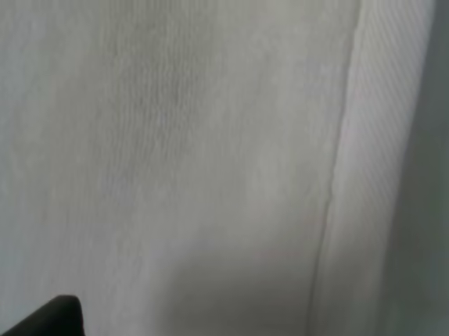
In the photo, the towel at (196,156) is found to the left of the gripper.
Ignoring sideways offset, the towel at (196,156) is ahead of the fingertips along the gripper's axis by 4.3 cm.
